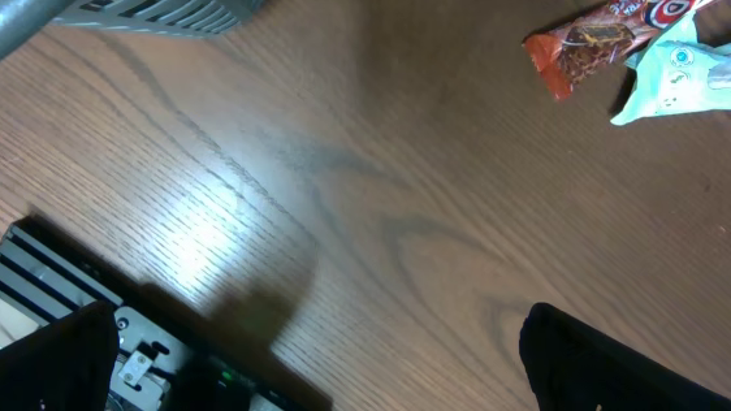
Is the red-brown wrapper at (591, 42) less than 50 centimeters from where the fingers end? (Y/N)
Y
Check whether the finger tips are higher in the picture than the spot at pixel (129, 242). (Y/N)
N
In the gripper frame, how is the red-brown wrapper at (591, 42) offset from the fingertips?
19.8 centimeters to the right, 2.7 centimeters up and 24.6 centimeters forward
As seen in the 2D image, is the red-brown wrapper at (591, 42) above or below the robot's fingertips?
above
